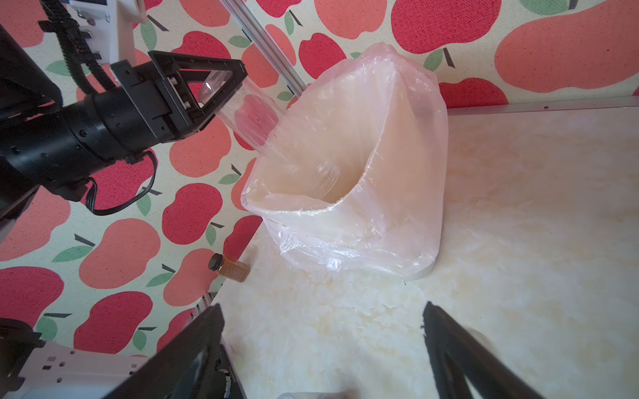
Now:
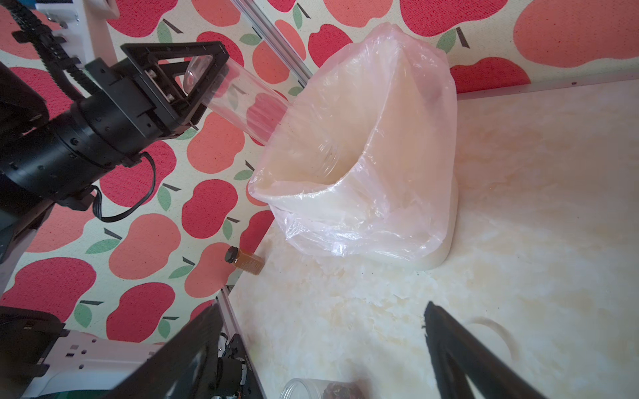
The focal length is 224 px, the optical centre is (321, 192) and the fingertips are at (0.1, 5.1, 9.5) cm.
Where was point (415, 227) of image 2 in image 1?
[410, 245]
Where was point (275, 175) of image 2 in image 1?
[268, 187]
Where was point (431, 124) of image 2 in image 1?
[424, 146]
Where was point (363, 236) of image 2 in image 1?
[360, 254]
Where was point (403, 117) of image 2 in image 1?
[400, 139]
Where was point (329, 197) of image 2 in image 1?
[328, 216]
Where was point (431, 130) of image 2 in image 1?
[424, 152]
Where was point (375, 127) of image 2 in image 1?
[375, 149]
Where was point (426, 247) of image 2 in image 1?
[418, 264]
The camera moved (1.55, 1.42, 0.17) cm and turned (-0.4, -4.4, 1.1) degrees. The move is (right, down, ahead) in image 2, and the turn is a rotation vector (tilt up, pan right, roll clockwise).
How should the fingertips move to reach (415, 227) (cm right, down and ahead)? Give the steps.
Same point in image 1: (410, 245)
Lens distortion: small
Without the rotation = (410, 245) rotated by (0.4, 4.4, -1.1) degrees = (431, 243)
Parallax in x = 431 - 415 = 16 px
Pixels from centre = 431 - 321 = 110 px
Depth = (focal length * move right - pixels from centre * move ahead) / parallax = (224 * 1.55 - 110 * 0.17) / 16 = (347.2 - 18.7) / 16 = 328.5 / 16 = 20.5 cm
Right of the camera ≈ 8.7 cm
Down from the camera ≈ 3.0 cm
Offset = (right, down, depth) - fingertips = (8.7, 3.0, 20.5) - (0.1, 5.1, 9.5) = (8.6, -2.1, 11.0) cm
If I closed now, would that point be between the fingertips? no
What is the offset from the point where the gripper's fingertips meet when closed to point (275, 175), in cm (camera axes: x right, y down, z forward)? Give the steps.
Same point in image 1: (268, 187)
Lens distortion: small
Without the rotation = (268, 187) rotated by (0.4, 4.4, -1.1) degrees = (286, 186)
Parallax in x = 286 - 275 = 11 px
Pixels from centre = 286 - 321 = -35 px
Depth = (focal length * move right - pixels from centre * move ahead) / parallax = (224 * 1.55 - (-35) * 0.17) / 11 = (347.2 - (-5.95)) / 11 = 353.15 / 11 = 32.1 cm
Right of the camera = (x - centre x) * depth / focal length = (275 - 321) * 32.1 / 224 = -6.6 cm
Down from the camera = (y - centre y) * depth / focal length = (175 - 192) * 32.1 / 224 = -2.4 cm
Offset = (right, down, depth) - fingertips = (-6.6, -2.4, 32.1) - (0.1, 5.1, 9.5) = (-6.7, -7.5, 22.6) cm
If I closed now, would that point be between the fingertips? no
